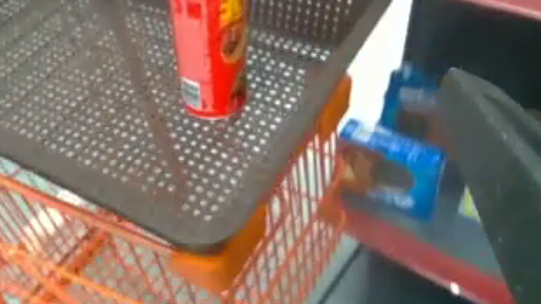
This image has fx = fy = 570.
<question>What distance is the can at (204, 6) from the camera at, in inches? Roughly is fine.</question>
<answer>18 inches</answer>
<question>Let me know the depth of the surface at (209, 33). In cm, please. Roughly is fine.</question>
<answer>47 centimeters</answer>
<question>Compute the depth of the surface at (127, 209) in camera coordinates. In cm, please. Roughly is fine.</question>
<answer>39 centimeters</answer>
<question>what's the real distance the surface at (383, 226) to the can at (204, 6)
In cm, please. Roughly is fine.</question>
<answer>44 centimeters</answer>
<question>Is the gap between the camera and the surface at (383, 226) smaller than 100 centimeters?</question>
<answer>yes</answer>
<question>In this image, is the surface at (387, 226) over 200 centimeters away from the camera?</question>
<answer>no</answer>
